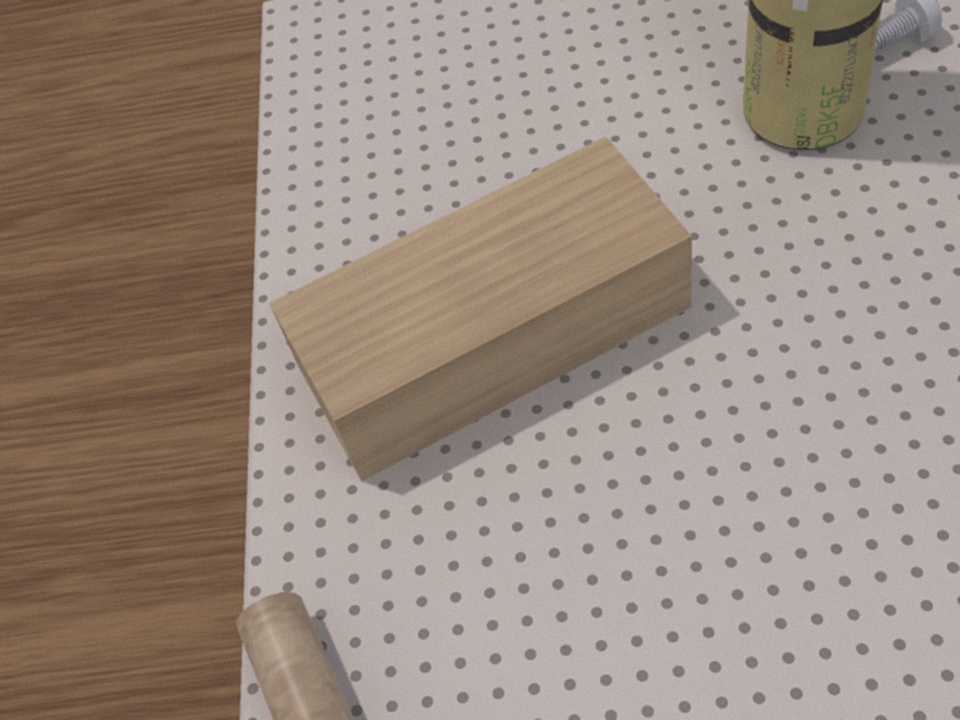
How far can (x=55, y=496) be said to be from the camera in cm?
137.1

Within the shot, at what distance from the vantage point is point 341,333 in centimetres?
47.6

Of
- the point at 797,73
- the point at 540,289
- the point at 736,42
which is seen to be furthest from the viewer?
the point at 736,42

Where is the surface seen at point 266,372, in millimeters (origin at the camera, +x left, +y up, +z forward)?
(89, -5, 528)

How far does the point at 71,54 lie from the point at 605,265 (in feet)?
4.90

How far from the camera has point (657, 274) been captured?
0.49 meters

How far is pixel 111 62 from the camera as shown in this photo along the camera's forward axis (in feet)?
5.76

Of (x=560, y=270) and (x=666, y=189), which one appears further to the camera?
(x=666, y=189)

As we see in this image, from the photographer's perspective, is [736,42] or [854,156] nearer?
[854,156]

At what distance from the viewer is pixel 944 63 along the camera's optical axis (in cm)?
57.3

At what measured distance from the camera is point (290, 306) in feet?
1.60

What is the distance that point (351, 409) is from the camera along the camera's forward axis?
1.497 feet

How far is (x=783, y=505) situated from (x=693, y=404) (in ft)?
0.18

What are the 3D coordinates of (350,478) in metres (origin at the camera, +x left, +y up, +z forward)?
(0.051, -0.046, 0.494)

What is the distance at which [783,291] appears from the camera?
1.691 ft

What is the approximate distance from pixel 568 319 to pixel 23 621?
3.264 ft

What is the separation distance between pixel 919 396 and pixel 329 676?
243mm
